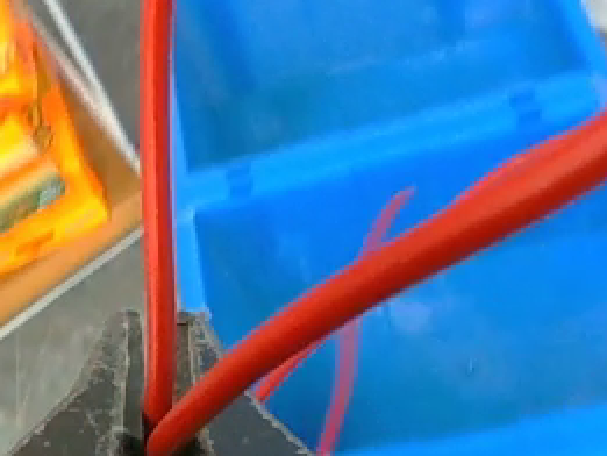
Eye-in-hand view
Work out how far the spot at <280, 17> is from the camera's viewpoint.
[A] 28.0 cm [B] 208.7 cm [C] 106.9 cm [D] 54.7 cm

D

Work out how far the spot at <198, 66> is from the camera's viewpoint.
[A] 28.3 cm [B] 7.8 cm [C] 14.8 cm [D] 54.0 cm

D

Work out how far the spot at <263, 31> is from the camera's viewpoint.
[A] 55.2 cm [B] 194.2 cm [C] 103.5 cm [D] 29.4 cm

A

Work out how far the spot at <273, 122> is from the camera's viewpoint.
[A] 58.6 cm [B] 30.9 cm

A

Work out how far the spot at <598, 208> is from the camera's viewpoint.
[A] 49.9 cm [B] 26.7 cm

A

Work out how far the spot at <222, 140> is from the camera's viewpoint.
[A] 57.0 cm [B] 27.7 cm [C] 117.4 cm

A

